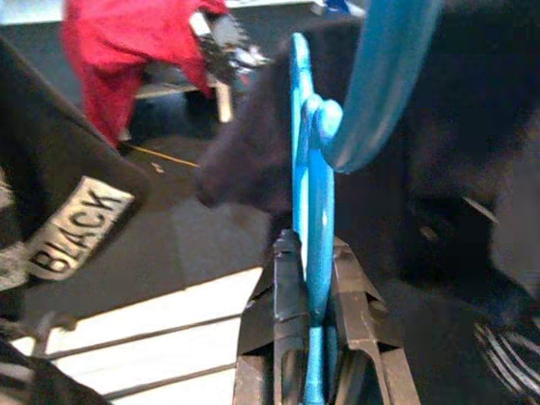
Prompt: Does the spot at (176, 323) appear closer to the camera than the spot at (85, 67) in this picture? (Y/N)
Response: Y

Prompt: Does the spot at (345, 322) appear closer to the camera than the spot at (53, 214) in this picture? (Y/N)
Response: Y

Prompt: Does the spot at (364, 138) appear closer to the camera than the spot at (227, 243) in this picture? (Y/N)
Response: Y

